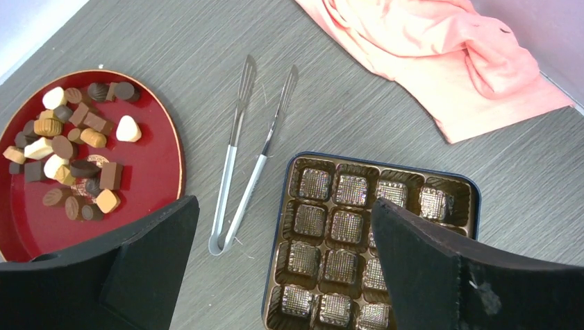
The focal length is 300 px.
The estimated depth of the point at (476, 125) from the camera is 33.0cm.
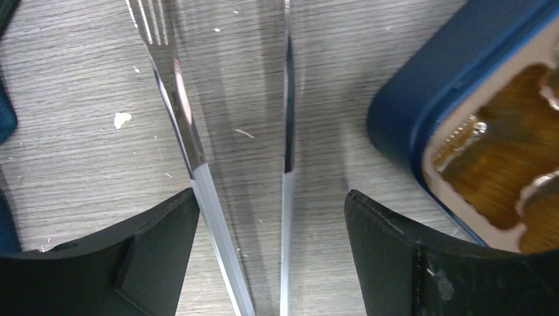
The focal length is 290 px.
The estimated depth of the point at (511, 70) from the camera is 7.9cm.
